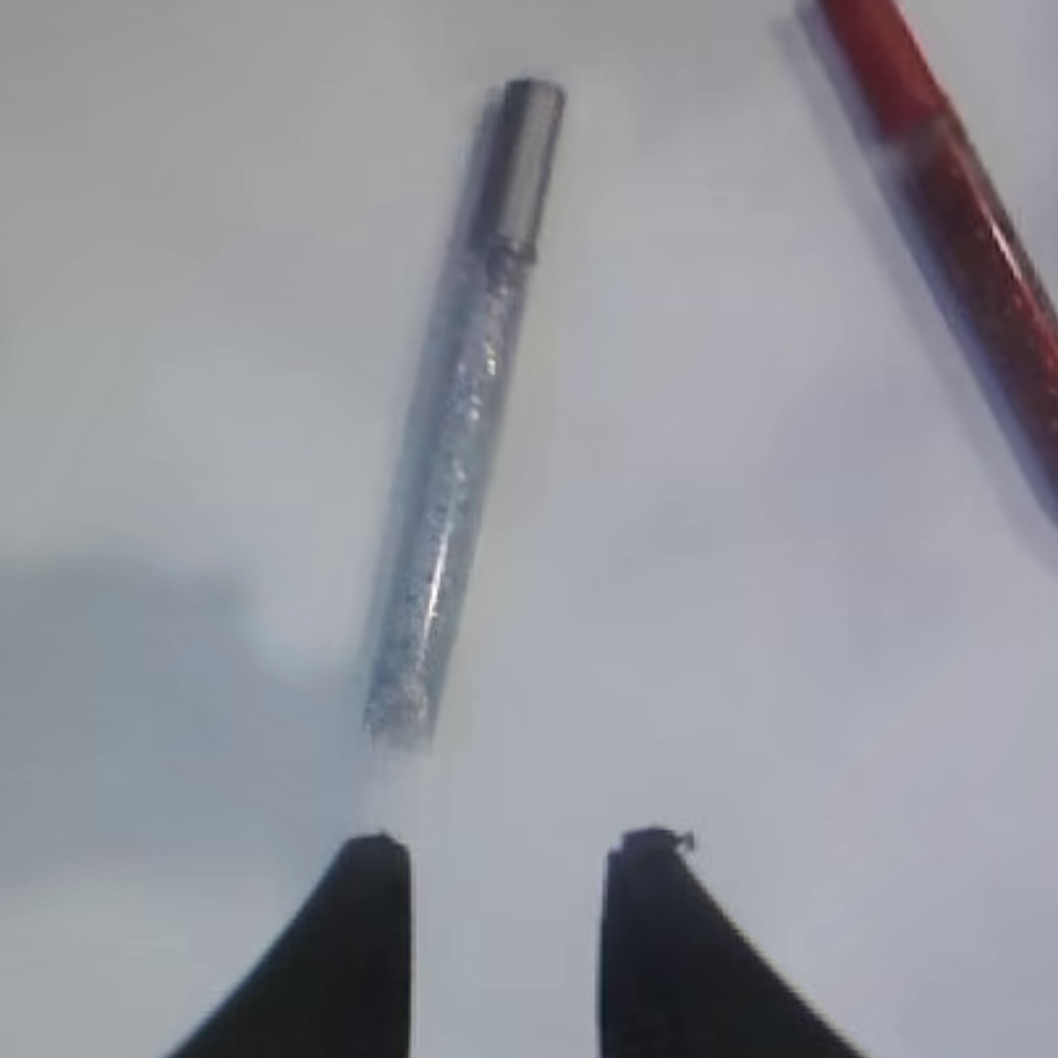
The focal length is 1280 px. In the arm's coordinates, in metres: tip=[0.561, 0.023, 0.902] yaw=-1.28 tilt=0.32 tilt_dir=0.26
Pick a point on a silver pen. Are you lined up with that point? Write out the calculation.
Silver pen: at (464, 420)
Spot straight below the gripper: (490, 712)
Gap right in the picture ≈ -0.006 m
Gap up in the picture ≈ 0.058 m
Picture right, in the arm's axes = (cos(yaw), sin(yaw)) = (cos(-1.28), sin(-1.28)) = (0.287, -0.958)
Picture up, in the arm's axes = (-sin(yaw), cos(yaw)) = (0.958, 0.287)
Move = gap right × picture right + gap up × picture up = -0.006 × (0.287, -0.958) + 0.058 × (0.958, 0.287) = (0.054, 0.022) m
New position = tip + move = (0.561, 0.023) + (0.054, 0.022) = (0.615, 0.045) m
Length of the move = √(0.054² + 0.022²) = 0.058 m
Lined up (within 0.02 m)? 0.058 ≥ 0.02, so no
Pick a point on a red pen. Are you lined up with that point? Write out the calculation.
Red pen: at (993, 260)
Spot straight below the gripper: (490, 712)
Gap right in the picture ≈ 0.095 m
Gap up in the picture ≈ 0.088 m
Picture right, in the arm's axes = (cos(yaw), sin(yaw)) = (cos(-1.28), sin(-1.28)) = (0.287, -0.958)
Picture up, in the arm's axes = (-sin(yaw), cos(yaw)) = (0.958, 0.287)
Move = gap right × picture right + gap up × picture up = 0.095 × (0.287, -0.958) + 0.088 × (0.958, 0.287) = (0.112, -0.066) m
New position = tip + move = (0.561, 0.023) + (0.112, -0.066) = (0.673, -0.043) m
Length of the move = √(0.112² + (-0.066)²) = 0.130 m
Lined up (within 0.02 m)? 0.130 ≥ 0.02, so no
